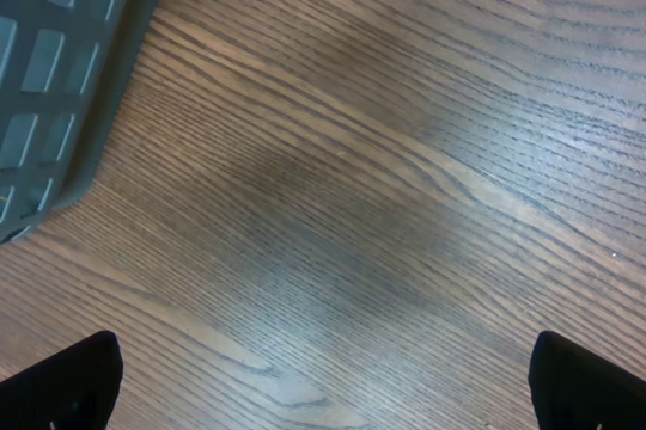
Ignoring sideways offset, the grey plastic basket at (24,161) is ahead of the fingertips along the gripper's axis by 9.7 centimeters.
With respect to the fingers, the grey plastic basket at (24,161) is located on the left.
